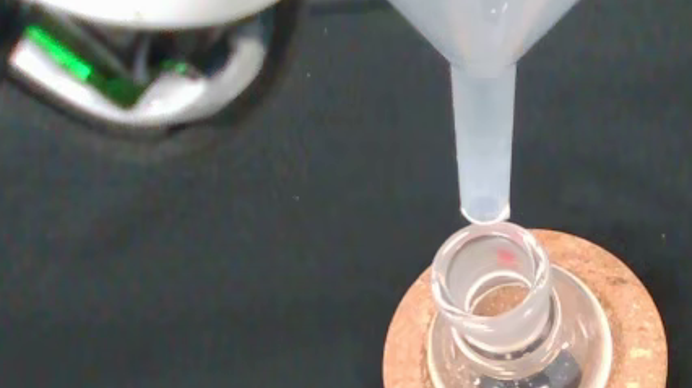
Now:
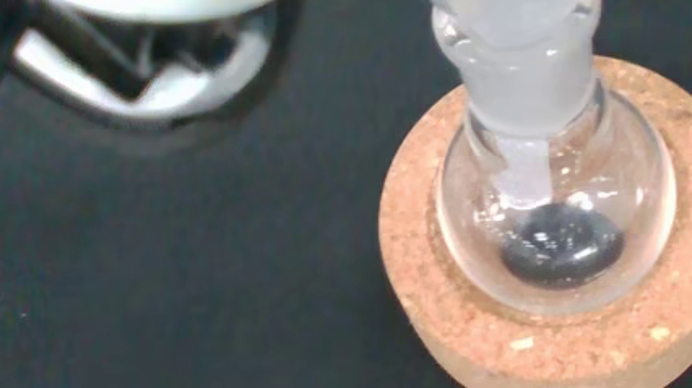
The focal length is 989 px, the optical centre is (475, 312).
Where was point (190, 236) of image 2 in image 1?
[232, 368]
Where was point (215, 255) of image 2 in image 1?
[252, 384]
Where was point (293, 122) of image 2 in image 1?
[312, 271]
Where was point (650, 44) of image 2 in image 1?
[599, 205]
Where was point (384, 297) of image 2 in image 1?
out of view
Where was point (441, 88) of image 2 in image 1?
[431, 242]
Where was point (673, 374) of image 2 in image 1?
out of view
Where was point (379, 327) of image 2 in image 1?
out of view
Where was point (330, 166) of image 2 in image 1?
[343, 308]
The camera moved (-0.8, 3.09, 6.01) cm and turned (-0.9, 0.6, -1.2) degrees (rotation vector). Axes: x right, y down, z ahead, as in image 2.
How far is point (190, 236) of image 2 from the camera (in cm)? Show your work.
Same point in image 1: (232, 368)
Lens distortion: small
Corrected for the turn = (232, 368) rotated by (0.9, -0.6, 1.2) degrees = (220, 347)
Shift in y = 347 − 236 = 111 px
Pixels from centre = 347 − 312 = 35 px
Depth = (focal length × move down − pixels from centre × move ahead) / shift = (989 × 3.09 − 35 × 6.01) / 111 = (3056.01 − 210.35) / 111 = 2845.66 / 111 = 25.6 cm
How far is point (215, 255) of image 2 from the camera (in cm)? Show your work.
Same point in image 1: (252, 384)
Lens distortion: small
Corrected for the turn = (252, 384) rotated by (0.9, -0.6, 1.2) degrees = (240, 364)
Shift in y = 364 − 255 = 109 px
Pixels from centre = 364 − 312 = 52 px
Depth = (focal length × move down − pixels from centre × move ahead) / shift = (989 × 3.09 − 52 × 6.01) / 109 = (3056.01 − 312.52) / 109 = 2743.49 / 109 = 25.2 cm
